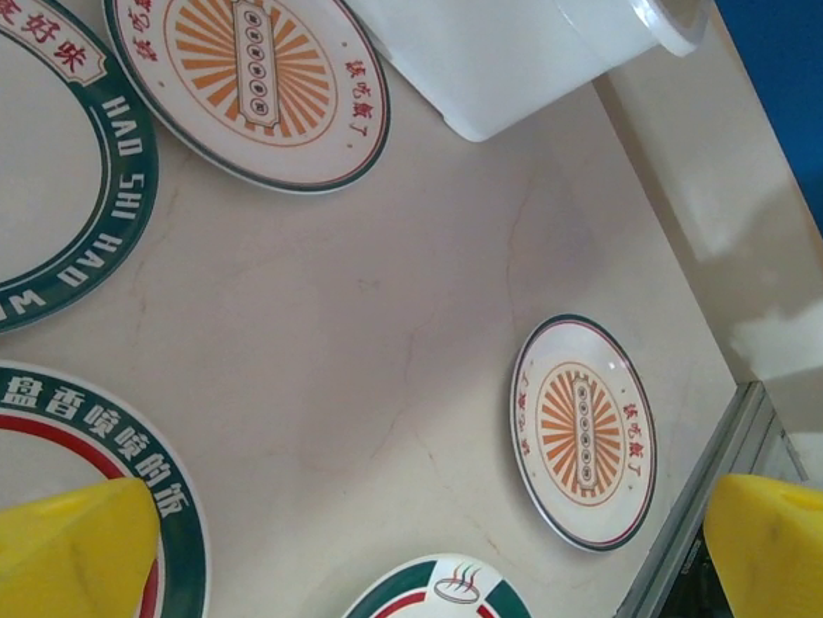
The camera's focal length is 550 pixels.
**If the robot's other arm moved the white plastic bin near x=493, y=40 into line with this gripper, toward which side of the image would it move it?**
Left

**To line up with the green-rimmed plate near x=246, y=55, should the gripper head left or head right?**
Left

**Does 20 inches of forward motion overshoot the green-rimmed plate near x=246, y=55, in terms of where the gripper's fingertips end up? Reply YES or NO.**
YES

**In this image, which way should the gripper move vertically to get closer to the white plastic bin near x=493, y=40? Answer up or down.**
Up

